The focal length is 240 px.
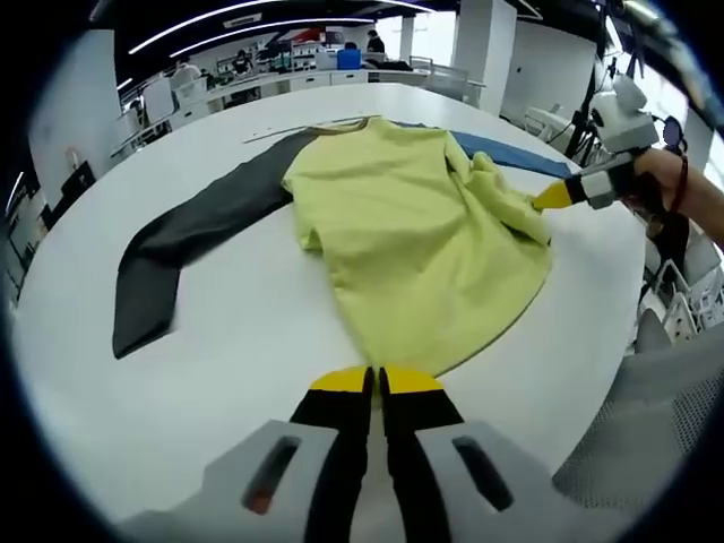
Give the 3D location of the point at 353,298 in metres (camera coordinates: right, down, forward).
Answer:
(-0.011, 0.018, 0.142)

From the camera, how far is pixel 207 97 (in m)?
1.28

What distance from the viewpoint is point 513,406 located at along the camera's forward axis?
0.10 metres

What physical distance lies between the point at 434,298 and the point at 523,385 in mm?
82

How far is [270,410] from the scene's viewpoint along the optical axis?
4.05 inches

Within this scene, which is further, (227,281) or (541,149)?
(541,149)

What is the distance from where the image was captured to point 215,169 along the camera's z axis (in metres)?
0.28

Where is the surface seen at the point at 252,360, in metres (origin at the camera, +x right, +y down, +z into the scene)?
(-0.070, 0.055, 0.120)

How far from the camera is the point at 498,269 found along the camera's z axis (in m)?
0.16

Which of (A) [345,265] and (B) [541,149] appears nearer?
(A) [345,265]

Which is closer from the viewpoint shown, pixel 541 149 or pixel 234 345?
pixel 234 345

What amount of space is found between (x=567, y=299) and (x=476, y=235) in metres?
0.10

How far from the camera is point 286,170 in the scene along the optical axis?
0.25 meters

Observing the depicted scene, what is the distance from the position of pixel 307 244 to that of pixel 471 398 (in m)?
0.15

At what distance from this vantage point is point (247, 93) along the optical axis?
3.07 meters

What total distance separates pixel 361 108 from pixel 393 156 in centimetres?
33.3

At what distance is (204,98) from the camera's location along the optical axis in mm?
1253

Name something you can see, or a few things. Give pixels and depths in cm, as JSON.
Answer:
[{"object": "collar", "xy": [353, 126], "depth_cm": 34.9}, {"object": "garment", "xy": [419, 232], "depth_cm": 16.5}]
